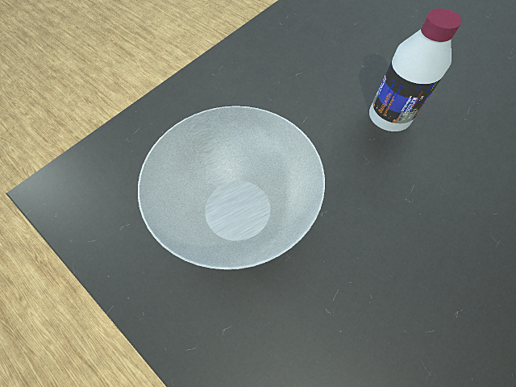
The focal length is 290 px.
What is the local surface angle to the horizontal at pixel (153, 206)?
about 67 degrees
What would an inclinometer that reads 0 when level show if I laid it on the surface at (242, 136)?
about 59 degrees
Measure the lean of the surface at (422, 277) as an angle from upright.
about 90 degrees
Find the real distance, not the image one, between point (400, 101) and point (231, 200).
about 21.8 cm
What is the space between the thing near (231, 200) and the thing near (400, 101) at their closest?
about 13.1 cm
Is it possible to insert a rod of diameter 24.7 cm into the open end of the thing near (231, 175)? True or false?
false
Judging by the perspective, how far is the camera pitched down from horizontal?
about 63 degrees
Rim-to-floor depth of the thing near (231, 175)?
about 7.0 cm
